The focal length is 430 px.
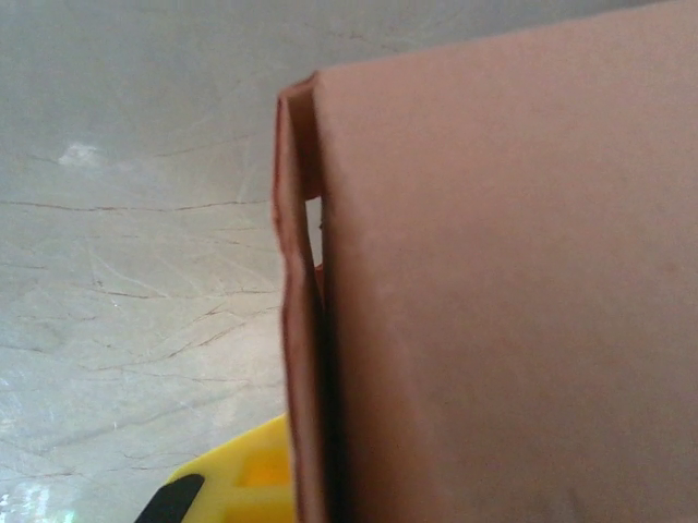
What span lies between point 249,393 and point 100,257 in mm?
67

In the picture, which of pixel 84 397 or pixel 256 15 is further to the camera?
pixel 84 397

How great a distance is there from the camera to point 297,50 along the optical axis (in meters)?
0.066

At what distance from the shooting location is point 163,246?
0.086 metres

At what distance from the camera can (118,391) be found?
0.379 ft

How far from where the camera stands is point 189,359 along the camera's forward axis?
4.46 inches

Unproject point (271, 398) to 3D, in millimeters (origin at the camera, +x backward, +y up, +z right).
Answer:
(-138, -44, -23)

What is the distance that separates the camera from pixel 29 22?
0.056m

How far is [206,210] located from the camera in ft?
0.272

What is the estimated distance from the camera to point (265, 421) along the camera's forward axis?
0.484 feet

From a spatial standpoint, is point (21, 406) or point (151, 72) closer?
point (151, 72)

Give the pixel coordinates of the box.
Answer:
(513, 283)

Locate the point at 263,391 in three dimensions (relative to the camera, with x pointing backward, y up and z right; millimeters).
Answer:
(-134, -40, -25)

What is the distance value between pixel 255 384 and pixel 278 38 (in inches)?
3.84

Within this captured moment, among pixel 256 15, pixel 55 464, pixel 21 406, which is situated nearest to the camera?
pixel 256 15

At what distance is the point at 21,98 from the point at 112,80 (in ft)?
0.043

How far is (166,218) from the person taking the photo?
0.268 ft

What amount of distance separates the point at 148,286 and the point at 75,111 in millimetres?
40
